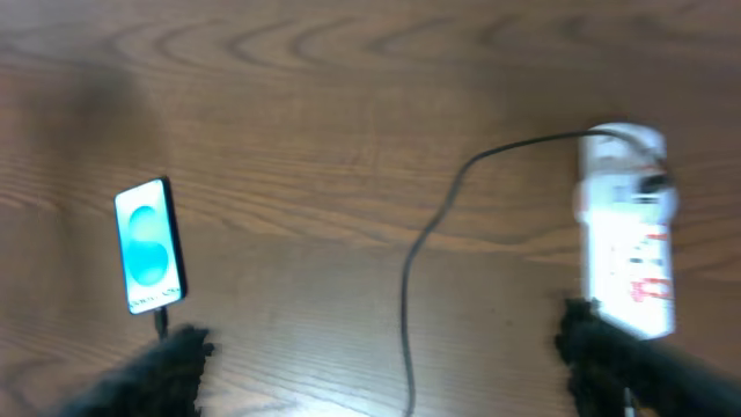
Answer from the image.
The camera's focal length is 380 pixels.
> Distance from the jaw tips to the phone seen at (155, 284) along the approach axis?
29.3 centimeters
> How far does the phone sit to either side of the jaws?
25.4 centimeters left
